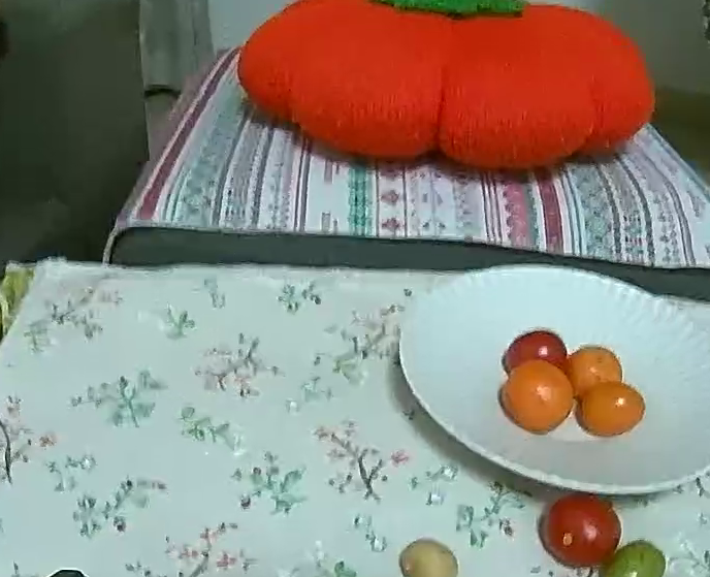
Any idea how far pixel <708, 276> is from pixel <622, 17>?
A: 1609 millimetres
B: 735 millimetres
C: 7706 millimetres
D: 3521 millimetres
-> A
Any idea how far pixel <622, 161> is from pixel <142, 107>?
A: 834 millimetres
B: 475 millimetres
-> B
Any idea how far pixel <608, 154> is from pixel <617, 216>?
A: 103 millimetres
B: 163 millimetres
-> A
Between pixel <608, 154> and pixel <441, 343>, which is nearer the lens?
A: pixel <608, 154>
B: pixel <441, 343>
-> B
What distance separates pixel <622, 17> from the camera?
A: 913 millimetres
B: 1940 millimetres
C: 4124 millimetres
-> B
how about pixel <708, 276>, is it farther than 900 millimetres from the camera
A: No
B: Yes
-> A
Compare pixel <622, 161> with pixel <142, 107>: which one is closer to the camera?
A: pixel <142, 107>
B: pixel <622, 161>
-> B
